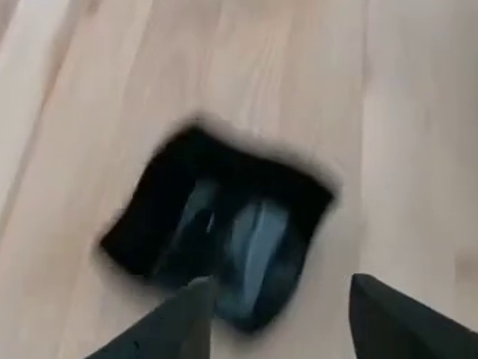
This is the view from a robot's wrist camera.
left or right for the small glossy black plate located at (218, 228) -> That's left.
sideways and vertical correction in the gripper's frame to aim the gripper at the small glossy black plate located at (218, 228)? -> The gripper should go 0.6 inches to the left and 0.8 inches down.
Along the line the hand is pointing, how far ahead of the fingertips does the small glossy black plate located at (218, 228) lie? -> 3.6 inches ahead.
